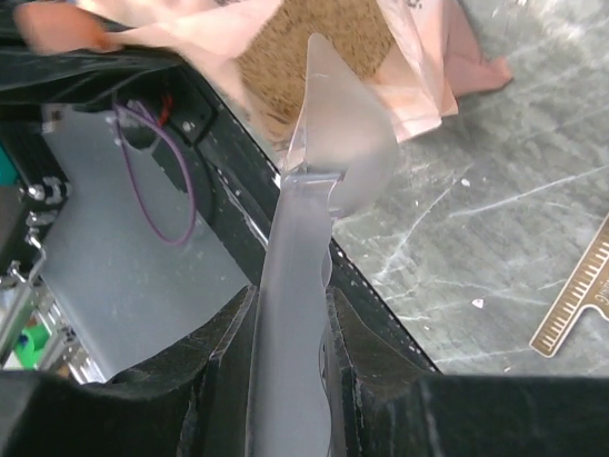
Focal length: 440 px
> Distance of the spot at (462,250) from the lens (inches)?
The depth is 15.1 inches.
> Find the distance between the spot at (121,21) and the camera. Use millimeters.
Its depth is about 256 millimeters.
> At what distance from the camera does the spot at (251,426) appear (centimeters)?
The camera is 12.2 centimeters from the spot at (251,426).
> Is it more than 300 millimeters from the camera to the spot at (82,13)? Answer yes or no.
no
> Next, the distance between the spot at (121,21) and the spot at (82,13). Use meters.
Best guess: 0.044 meters.
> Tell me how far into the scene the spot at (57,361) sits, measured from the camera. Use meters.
I'd say 0.766 meters.
